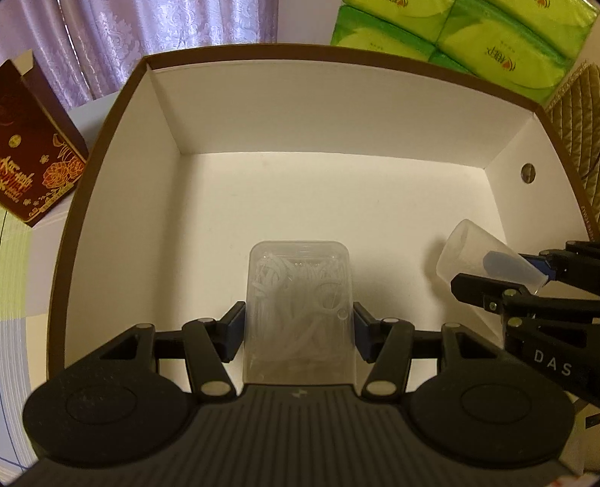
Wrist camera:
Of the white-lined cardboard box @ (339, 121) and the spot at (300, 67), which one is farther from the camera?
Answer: the white-lined cardboard box @ (339, 121)
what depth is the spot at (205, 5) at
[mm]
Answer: approximately 749 millimetres
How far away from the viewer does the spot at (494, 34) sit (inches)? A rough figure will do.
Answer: approximately 7 inches
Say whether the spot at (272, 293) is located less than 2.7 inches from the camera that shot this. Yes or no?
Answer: no
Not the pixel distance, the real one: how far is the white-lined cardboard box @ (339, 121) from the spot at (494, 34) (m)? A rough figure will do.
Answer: approximately 0.20 metres
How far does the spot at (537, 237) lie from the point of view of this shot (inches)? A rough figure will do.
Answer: approximately 8 inches
